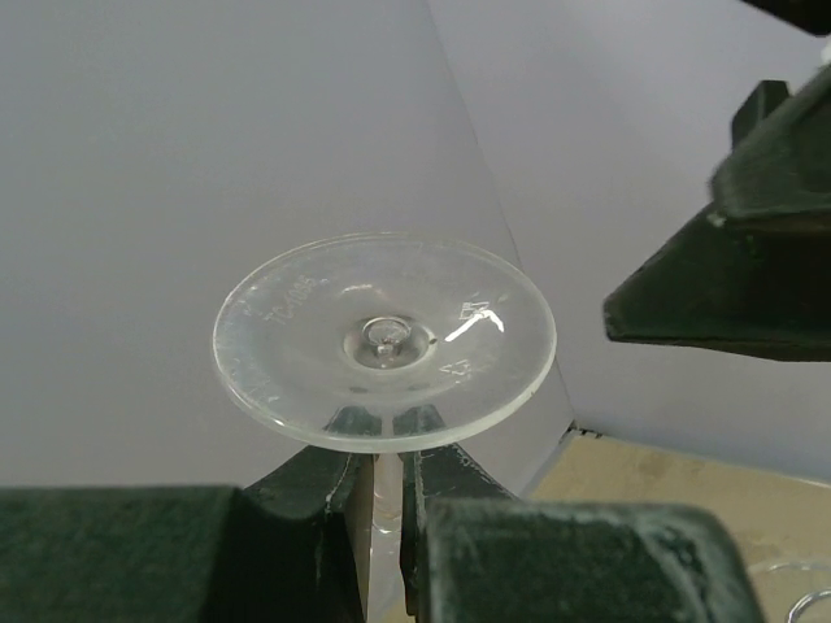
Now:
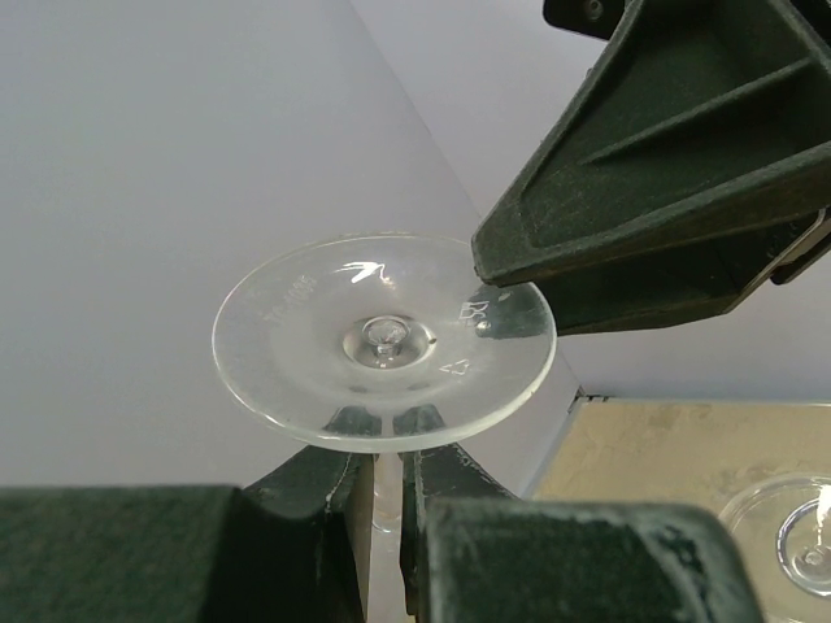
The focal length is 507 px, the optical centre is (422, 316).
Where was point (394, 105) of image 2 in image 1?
[447, 105]
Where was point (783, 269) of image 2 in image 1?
moved
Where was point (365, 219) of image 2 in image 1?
[399, 213]
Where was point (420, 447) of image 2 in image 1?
on the gripper
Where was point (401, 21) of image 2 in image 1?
[472, 23]
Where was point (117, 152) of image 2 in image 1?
[170, 99]
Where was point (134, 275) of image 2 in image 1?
[163, 225]
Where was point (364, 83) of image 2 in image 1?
[423, 78]
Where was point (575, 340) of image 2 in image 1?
[580, 372]
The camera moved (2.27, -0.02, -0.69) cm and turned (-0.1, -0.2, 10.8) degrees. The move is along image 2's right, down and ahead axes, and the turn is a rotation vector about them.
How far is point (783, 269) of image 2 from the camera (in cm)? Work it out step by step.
Match in image 1: it moved, so can't triangulate
Depth by eye ~ 14.0 cm
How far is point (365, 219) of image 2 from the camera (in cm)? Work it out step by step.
Match in image 1: (399, 213)
Lens distortion: small
Corrected for the turn = (399, 213) rotated by (0.1, 0.2, -10.8) degrees = (382, 218)
Shift in x = 382 - 365 = 17 px
Pixels from centre = 382 - 422 = -40 px
Depth = (focal length * move right - pixels from centre * move ahead) / shift = (507 * 2.27 - (-40) * (-0.69)) / 17 = (1150.89 - 27.6) / 17 = 1123.29 / 17 = 66.1 cm
